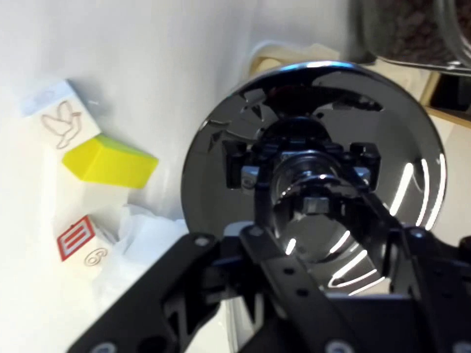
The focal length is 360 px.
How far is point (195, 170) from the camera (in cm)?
19.6
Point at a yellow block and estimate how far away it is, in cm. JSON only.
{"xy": [104, 162], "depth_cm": 24.1}
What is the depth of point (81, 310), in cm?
31.4
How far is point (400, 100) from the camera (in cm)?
18.2
